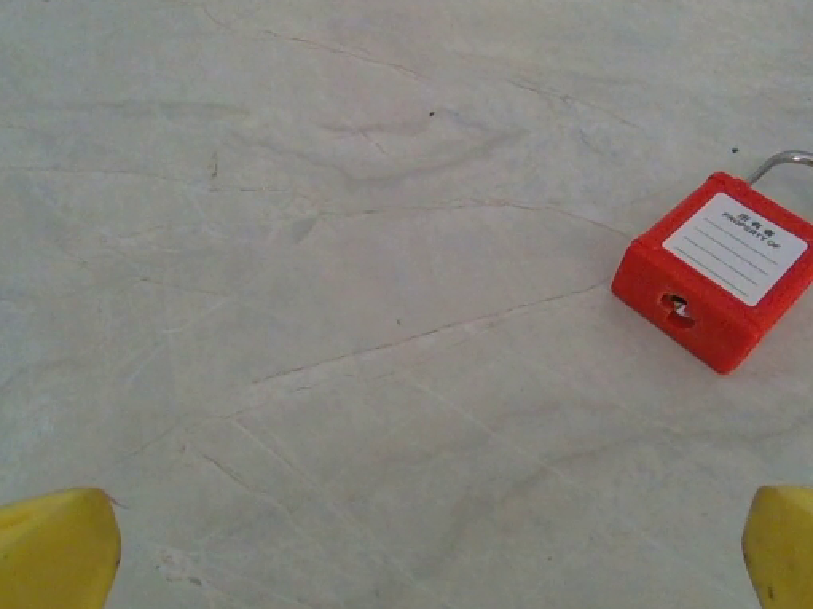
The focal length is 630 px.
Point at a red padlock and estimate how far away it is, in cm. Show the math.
Location: (729, 260)
Endpoints: (689, 196), (799, 294)
Apparent span = √((799 - 689)² + (294 - 196)²) = 147 px
Actual span ≈ 3.9 cm
Distance = focal length · actual span / apparent span = 630 · 3.9 / 147 = 16.7 cm
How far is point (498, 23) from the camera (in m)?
0.261
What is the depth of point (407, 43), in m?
0.250
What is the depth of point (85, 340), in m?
0.163
